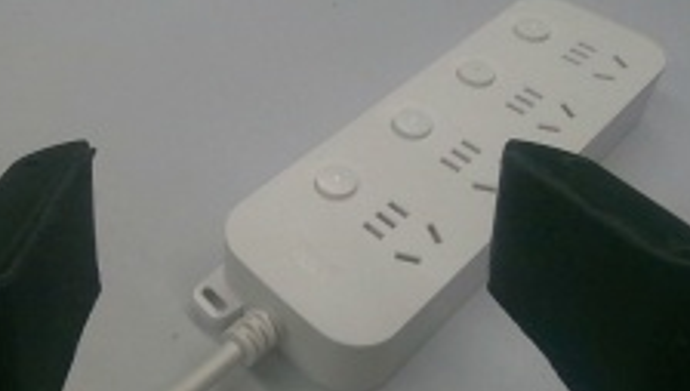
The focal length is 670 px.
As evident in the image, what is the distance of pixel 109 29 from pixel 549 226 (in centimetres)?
29.2

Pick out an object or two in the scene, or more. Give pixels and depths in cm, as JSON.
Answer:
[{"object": "strip", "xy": [448, 192], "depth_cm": 23.7}]

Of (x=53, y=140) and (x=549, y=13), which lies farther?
(x=549, y=13)

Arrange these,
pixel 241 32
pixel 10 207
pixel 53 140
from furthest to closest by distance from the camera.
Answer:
1. pixel 241 32
2. pixel 53 140
3. pixel 10 207

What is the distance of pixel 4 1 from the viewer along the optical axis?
0.336m

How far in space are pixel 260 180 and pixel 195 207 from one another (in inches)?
1.17

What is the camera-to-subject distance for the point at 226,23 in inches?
13.42

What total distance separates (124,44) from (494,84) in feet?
0.581

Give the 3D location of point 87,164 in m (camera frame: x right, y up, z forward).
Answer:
(-0.036, 0.004, 0.090)

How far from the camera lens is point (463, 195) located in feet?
0.776

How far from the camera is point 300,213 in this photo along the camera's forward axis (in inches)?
8.84

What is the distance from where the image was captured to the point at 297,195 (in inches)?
9.04

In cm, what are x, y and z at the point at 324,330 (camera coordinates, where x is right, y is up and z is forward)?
(-0.7, -3.9, 19.8)

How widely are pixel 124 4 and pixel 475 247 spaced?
23.3 centimetres

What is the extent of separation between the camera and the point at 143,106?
0.295 metres

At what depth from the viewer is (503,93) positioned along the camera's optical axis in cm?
27.4

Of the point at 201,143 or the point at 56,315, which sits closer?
the point at 56,315

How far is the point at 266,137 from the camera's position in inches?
11.40
